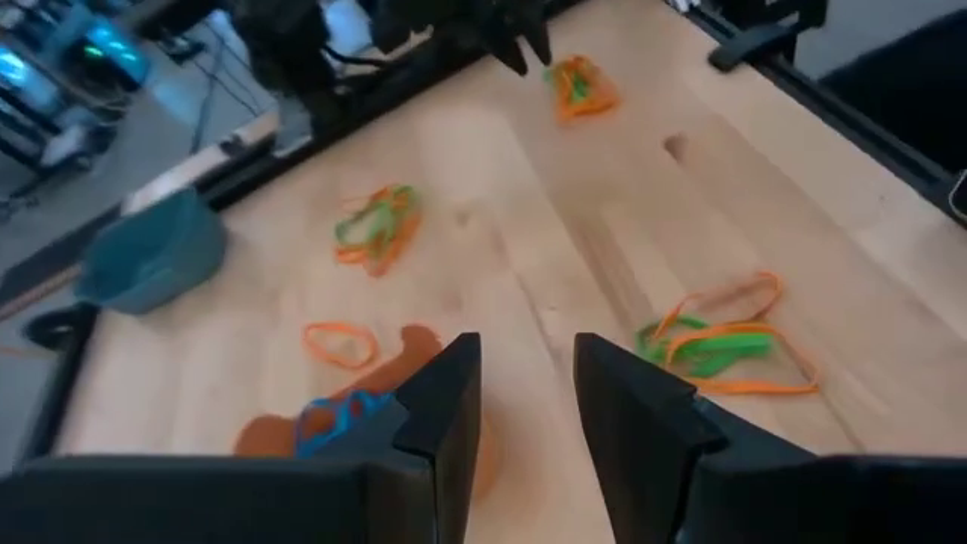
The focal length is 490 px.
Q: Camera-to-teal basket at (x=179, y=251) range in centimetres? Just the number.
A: 48.7
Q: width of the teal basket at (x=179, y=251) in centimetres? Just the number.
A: 16.4
